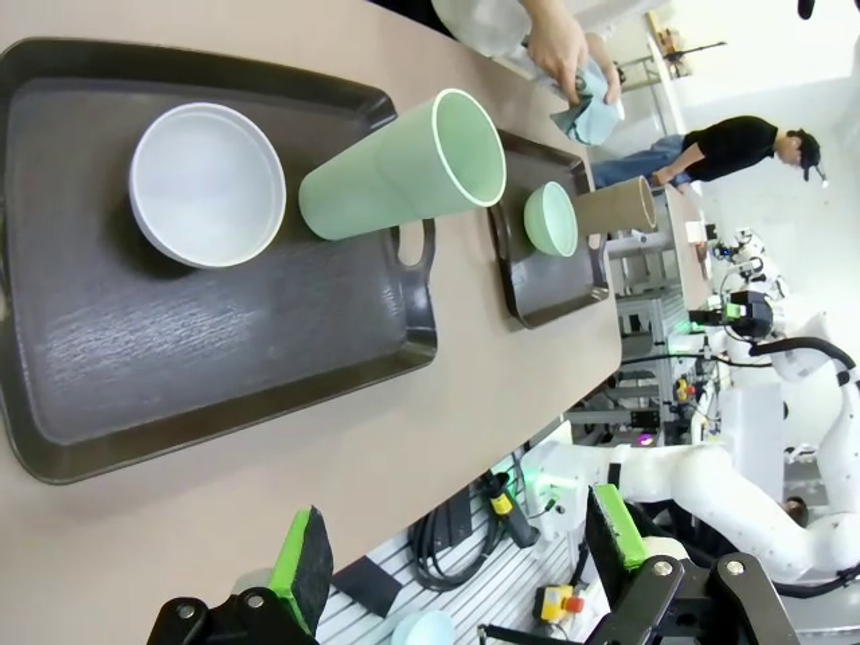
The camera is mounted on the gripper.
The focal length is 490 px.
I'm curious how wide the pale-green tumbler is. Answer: Something like 0.08 m.
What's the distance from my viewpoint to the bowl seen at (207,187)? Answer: The bowl seen at (207,187) sits about 0.34 m away.
